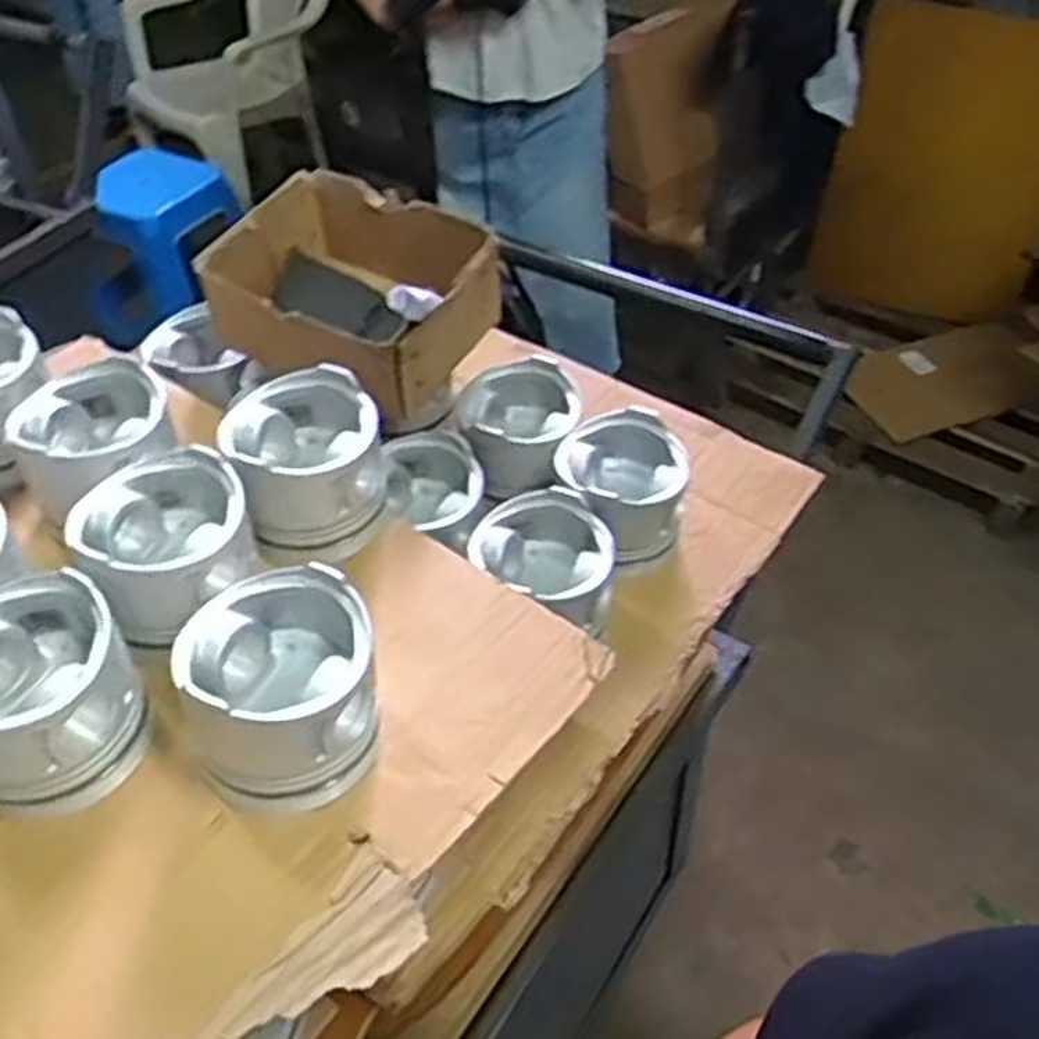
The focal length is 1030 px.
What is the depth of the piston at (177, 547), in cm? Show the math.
Edges: (81, 571), (233, 467)
Real span ≈ 11.5 cm
Span in the image = √((233 - 81)² + (571 - 467)²) = 184 px
Depth = focal length · real span / span in the image = 1030 · 11.5 / 184 = 64.4 cm
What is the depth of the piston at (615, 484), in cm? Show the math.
Edges: (581, 423), (672, 548)
Real span ≈ 12.4 cm
Span in the image = √((672 - 581)² + (548 - 423)²) = 155 px
Depth = focal length · real span / span in the image = 1030 · 12.4 / 155 = 82.4 cm
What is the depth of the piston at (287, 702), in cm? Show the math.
Edges: (281, 567), (281, 811)
Real span ≈ 13.5 cm
Span in the image = 811 - 567 = 244 px
Depth = focal length · real span / span in the image = 1030 · 13.5 / 244 = 57.0 cm
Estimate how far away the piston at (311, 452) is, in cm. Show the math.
Edges: (316, 366), (315, 559)
Real span ≈ 13.1 cm
Span in the image = √((316 - 315)² + (559 - 366)²) = 193 px
Depth = focal length · real span / span in the image = 1030 · 13.1 / 193 = 69.9 cm
